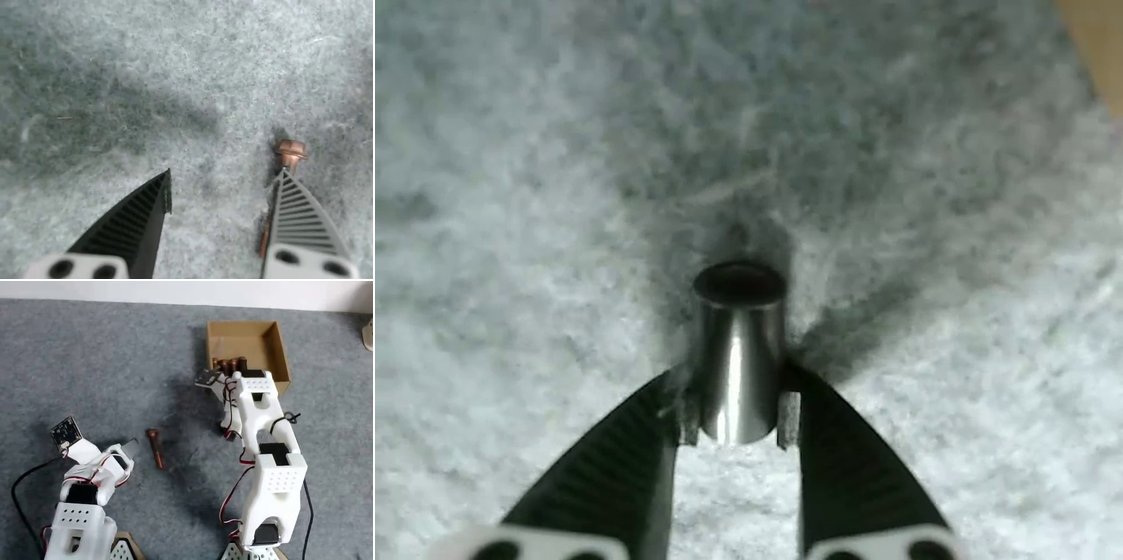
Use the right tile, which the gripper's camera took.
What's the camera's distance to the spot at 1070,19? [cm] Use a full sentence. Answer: The distance between the lens and the spot at 1070,19 is 7.9 centimetres.
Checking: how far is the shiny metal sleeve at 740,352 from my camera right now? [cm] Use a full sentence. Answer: Along the camera's viewing axis, the shiny metal sleeve at 740,352 is 9.4 centimetres out.
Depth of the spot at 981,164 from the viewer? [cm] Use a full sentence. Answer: Measured from the camera, the spot at 981,164 is 9.0 centimetres away.
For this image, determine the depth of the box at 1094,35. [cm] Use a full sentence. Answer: The depth at the box at 1094,35 is 8.0 centimetres.
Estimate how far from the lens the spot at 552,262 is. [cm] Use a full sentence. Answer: From where the picture was taken, the spot at 552,262 is about 10.8 centimetres away.
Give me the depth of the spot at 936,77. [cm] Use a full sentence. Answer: Measured from the camera, the spot at 936,77 is 8.5 centimetres away.
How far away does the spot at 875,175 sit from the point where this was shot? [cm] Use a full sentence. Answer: Relative to the camera, the spot at 875,175 sits at a depth of 9.3 centimetres.
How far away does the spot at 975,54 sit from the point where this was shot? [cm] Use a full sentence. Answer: The distance between the lens and the spot at 975,54 is 8.3 centimetres.
